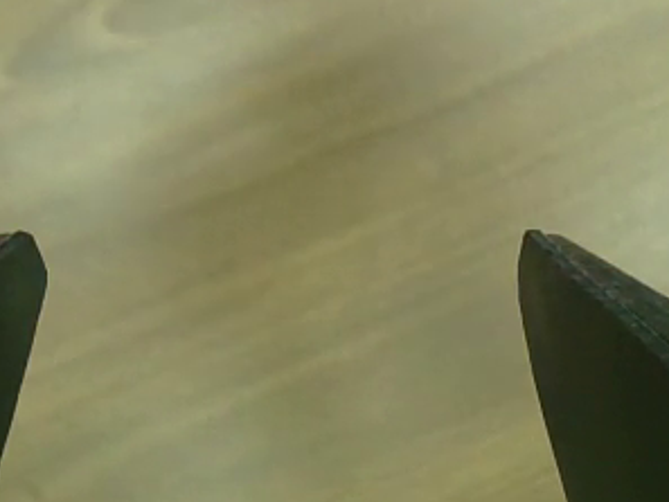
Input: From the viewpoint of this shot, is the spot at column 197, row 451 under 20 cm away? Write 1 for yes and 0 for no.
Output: 0
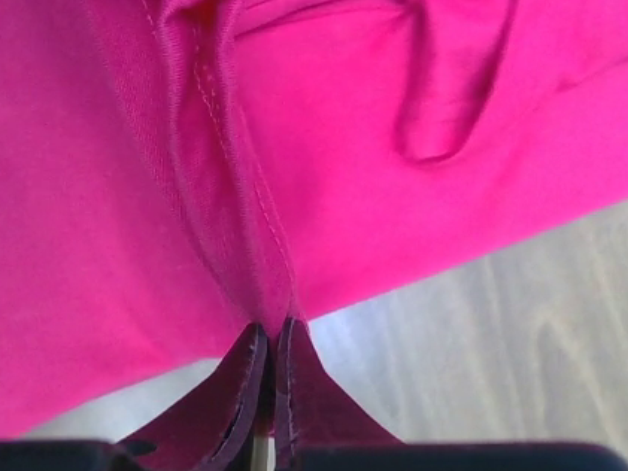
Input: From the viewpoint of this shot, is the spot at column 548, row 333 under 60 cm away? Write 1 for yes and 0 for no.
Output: 1
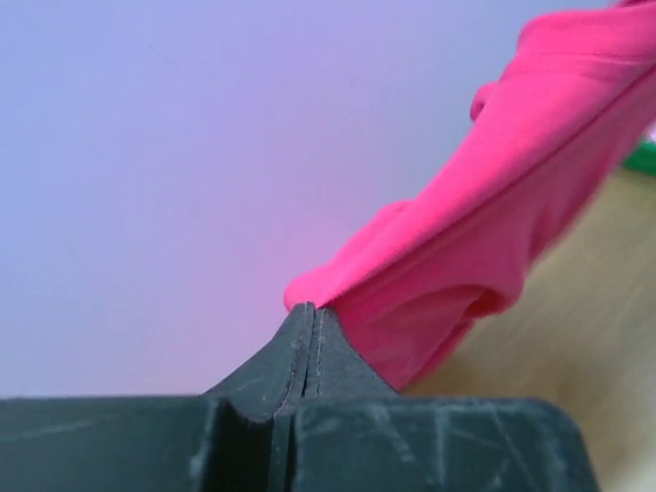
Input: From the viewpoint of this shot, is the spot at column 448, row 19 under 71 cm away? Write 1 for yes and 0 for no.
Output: 1
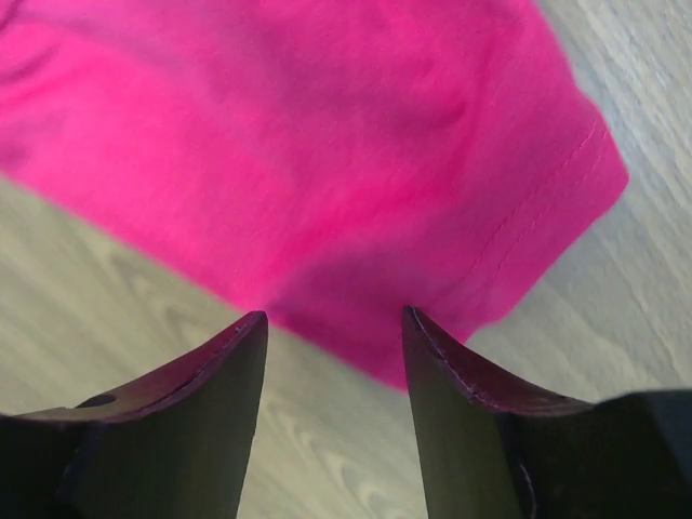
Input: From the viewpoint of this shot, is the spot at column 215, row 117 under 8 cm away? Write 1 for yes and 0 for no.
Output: 0
